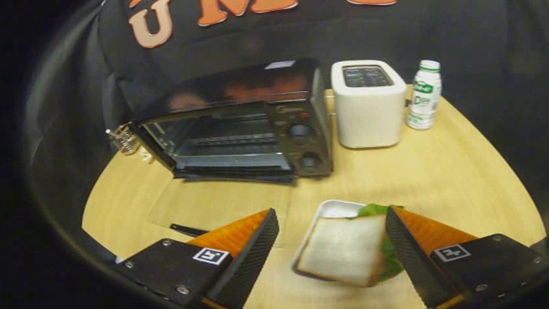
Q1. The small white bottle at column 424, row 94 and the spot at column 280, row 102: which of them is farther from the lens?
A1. The small white bottle at column 424, row 94 is the more distant one.

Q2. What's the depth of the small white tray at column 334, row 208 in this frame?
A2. Its depth is about 12.0 inches.

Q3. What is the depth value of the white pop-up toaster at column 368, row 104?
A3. Approximately 11.9 inches.

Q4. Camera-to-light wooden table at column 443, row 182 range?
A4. Estimated at 10.9 inches.

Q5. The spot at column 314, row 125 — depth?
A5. The depth is 10.3 inches.

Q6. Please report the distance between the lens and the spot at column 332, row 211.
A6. Approximately 12.0 inches.

